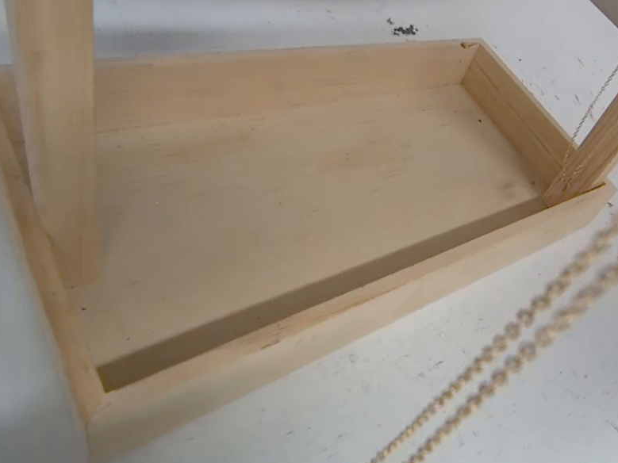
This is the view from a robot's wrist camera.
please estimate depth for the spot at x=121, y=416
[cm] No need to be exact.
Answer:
18
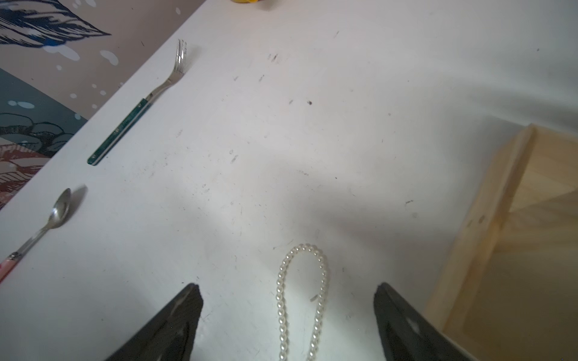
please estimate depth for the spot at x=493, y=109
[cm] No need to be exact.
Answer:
19
